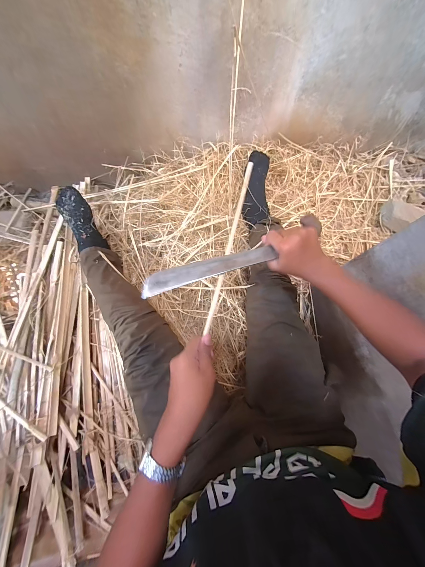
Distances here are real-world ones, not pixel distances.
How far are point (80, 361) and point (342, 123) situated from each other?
4.032ft

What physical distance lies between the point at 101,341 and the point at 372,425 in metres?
0.803

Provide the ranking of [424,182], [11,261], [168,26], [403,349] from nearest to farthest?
1. [403,349]
2. [168,26]
3. [11,261]
4. [424,182]

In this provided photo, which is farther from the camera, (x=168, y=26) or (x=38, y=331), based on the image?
(x=38, y=331)

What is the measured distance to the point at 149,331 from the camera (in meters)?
0.487

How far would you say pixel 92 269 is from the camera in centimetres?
61.7

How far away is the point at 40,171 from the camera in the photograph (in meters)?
0.792

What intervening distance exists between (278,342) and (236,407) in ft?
0.529

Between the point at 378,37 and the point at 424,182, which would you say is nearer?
the point at 378,37

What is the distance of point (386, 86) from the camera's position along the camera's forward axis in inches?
25.87

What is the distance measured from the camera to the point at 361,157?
887mm

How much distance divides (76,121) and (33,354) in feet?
2.395

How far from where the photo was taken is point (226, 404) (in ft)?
1.415

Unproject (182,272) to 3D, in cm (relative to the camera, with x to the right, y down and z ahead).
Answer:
(-5.2, -2.0, 36.3)

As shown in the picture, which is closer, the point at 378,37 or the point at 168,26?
the point at 168,26

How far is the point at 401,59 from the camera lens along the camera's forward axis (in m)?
0.597

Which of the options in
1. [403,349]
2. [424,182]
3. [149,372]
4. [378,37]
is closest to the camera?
[403,349]

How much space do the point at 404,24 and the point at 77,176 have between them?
1.100m

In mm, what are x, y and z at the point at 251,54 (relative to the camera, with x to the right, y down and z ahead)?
(102, -607, 549)

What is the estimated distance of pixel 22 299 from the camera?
0.670 m

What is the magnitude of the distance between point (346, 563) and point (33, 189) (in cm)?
123.3

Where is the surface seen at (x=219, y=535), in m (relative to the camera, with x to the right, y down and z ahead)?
(0.007, 0.262, 0.215)

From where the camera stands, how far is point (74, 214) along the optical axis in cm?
67.3
